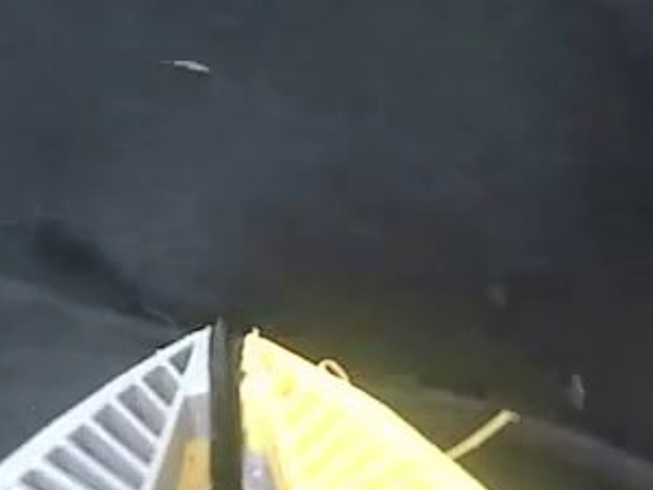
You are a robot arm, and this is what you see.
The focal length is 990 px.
Q1. Can you tell how far point (364, 371) is from the camera? Measure in inches.
A1. about 5.0 inches

Q2. Give me the range from the camera to point (456, 390). Measure in inches.
A2. about 5.0 inches

Q3. Please tell me the depth of point (140, 3) as seen from the camera. Measure in inches.
A3. about 4.5 inches

